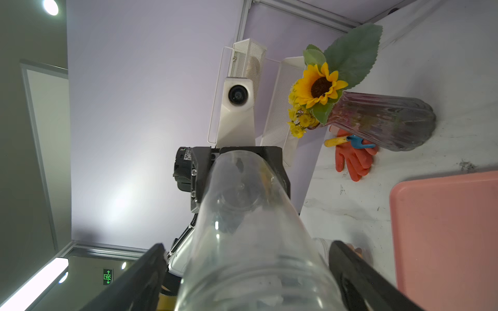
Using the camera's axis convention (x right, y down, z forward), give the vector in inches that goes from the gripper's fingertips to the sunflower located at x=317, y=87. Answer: (4.7, -5.9, 7.7)
